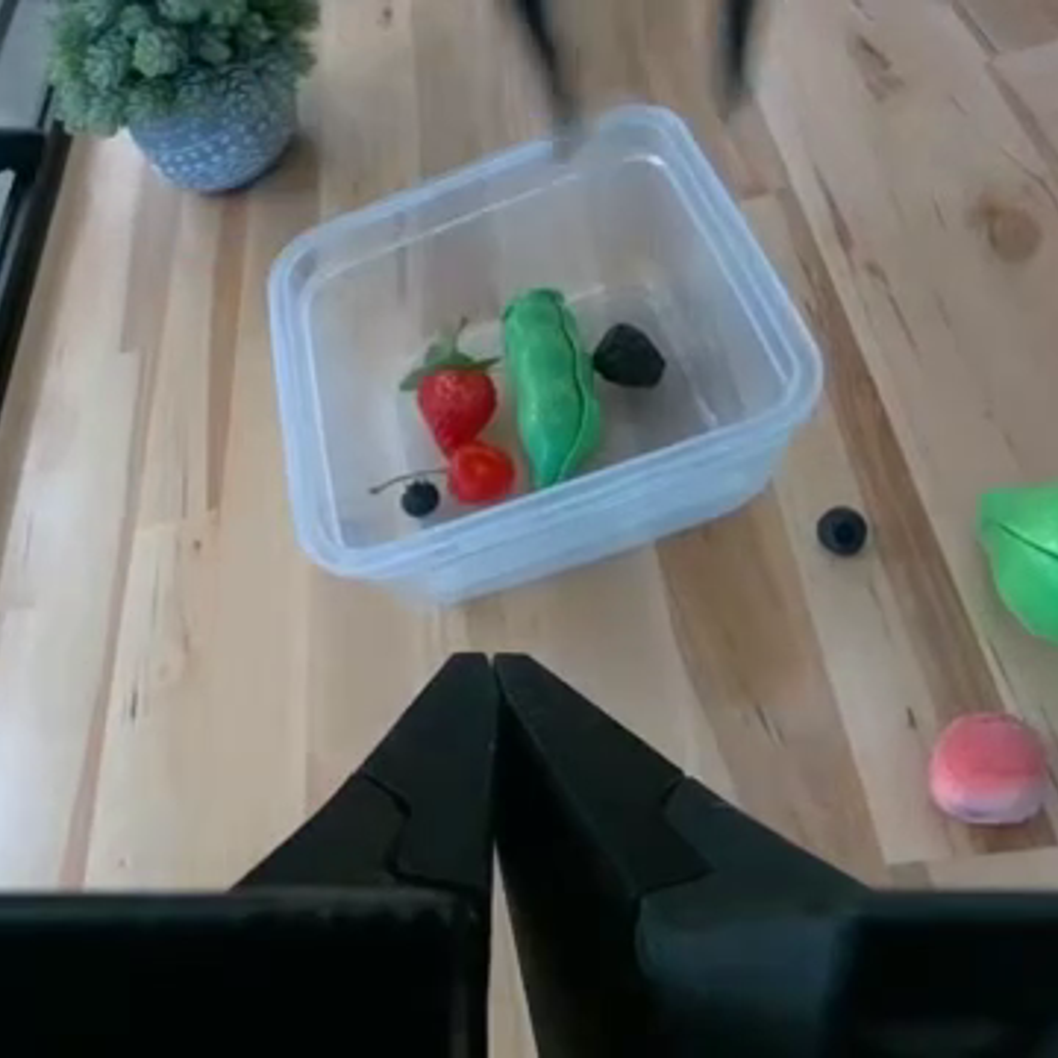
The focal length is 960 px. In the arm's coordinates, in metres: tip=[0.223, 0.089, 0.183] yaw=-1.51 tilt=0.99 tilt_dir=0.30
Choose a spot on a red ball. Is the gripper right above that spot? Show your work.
Red ball: pixel (988, 750)
Spot straight below the gripper: (698, 981)
Gap right in the picture ≈ 0.085 m
Gap up in the picture ≈ 0.049 m
Picture right, in the arm's axes = (cos(yaw), sin(yaw)) = (cos(-1.51), sin(-1.51)) = (0.061, -0.998)
Picture up, in the arm's axes = (-sin(yaw), cos(yaw)) = (0.998, 0.061)
Move = gap right × picture right + gap up × picture up = 0.085 × (0.061, -0.998) + 0.049 × (0.998, 0.061) = (0.054, -0.082) m
Goal = tip + move = (0.223, 0.089) + (0.054, -0.082) = (0.277, 0.007) m
Length of the move = √(0.054² + (-0.082)²) = 0.098 m
Lined up (within 0.02 m)? 0.098 ≥ 0.02, so no
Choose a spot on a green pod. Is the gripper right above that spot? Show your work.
Green pod: pixel (545, 362)
Spot straight below the gripper: (698, 981)
Gap right in the picture ≈ -0.019 m
Gap up in the picture ≈ 0.210 m
Picture right, in the arm's axes = (cos(yaw), sin(yaw)) = (cos(-1.51), sin(-1.51)) = (0.061, -0.998)
Picture up, in the arm's axes = (-sin(yaw), cos(yaw)) = (0.998, 0.061)
Move = gap right × picture right + gap up × picture up = -0.019 × (0.061, -0.998) + 0.210 × (0.998, 0.061) = (0.208, 0.032) m
Goal = tip + move = (0.223, 0.089) + (0.208, 0.032) = (0.431, 0.121) m
Length of the move = √(0.208² + 0.032²) = 0.210 m
Lined up (within 0.02 m)? 0.210 ≥ 0.02, so no
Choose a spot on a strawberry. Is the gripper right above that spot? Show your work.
Strawberry: pixel (454, 383)
Spot straight below the gripper: (698, 981)
Gap right in the picture ≈ -0.055 m
Gap up in the picture ≈ 0.212 m
Picture right, in the arm's axes = (cos(yaw), sin(yaw)) = (cos(-1.51), sin(-1.51)) = (0.061, -0.998)
Picture up, in the arm's axes = (-sin(yaw), cos(yaw)) = (0.998, 0.061)
Move = gap right × picture right + gap up × picture up = -0.055 × (0.061, -0.998) + 0.212 × (0.998, 0.061) = (0.208, 0.068) m
Goal = tip + move = (0.223, 0.089) + (0.208, 0.068) = (0.431, 0.157) m
Length of the move = √(0.208² + 0.068²) = 0.219 m
Lined up (within 0.02 m)? 0.219 ≥ 0.02, so no
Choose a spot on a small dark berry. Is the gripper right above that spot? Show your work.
Small dark berry: pixel (839, 527)
Spot straight below the gripper: (698, 981)
Gap right in the picture ≈ 0.066 m
Gap up in the picture ≈ 0.131 m
Picture right, in the arm's axes = (cos(yaw), sin(yaw)) = (cos(-1.51), sin(-1.51)) = (0.061, -0.998)
Picture up, in the arm's axes = (-sin(yaw), cos(yaw)) = (0.998, 0.061)
Move = gap right × picture right + gap up × picture up = 0.066 × (0.061, -0.998) + 0.131 × (0.998, 0.061) = (0.135, -0.058) m
Goal = tip + move = (0.223, 0.089) + (0.135, -0.058) = (0.358, 0.031) m
Length of the move = √(0.135² + (-0.058)²) = 0.147 m
Lined up (within 0.02 m)? 0.147 ≥ 0.02, so no
